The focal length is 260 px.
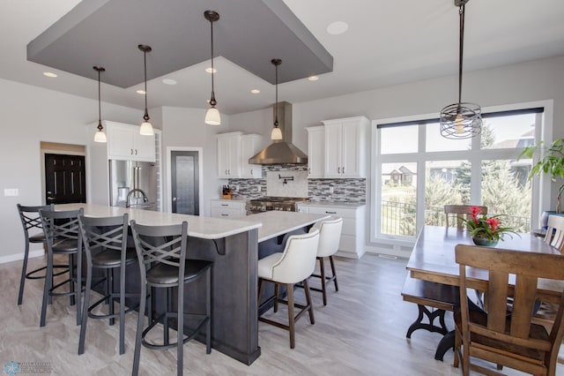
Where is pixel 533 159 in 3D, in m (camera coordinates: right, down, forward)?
(3.39, -0.39, 3.54)

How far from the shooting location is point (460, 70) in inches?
91.7

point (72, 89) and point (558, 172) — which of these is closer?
point (558, 172)

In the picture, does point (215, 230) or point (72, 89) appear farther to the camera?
point (72, 89)

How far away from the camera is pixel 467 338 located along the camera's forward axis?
150 cm

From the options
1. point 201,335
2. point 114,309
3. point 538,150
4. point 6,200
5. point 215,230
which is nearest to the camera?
point 215,230

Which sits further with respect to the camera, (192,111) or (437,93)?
(192,111)

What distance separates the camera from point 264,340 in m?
2.20

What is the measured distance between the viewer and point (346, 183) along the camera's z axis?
488cm

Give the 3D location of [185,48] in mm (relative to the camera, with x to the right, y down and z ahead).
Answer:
(-1046, -1505, 2855)

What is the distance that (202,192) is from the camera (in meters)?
5.86

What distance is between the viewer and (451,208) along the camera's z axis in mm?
3260

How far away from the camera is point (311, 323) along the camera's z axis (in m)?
2.44

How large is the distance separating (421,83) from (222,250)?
404 cm

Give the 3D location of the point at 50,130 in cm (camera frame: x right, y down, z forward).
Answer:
(-397, -99, 452)

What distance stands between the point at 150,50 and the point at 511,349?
3890 mm

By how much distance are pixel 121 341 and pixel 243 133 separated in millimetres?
4542

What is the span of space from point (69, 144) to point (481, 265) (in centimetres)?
605

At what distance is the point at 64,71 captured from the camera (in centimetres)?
338

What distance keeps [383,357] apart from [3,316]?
3.47m

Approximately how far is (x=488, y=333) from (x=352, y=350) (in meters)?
0.98

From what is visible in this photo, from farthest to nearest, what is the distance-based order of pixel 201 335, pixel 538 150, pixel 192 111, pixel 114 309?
pixel 192 111 → pixel 538 150 → pixel 114 309 → pixel 201 335

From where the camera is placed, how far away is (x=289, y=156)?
4.77 meters
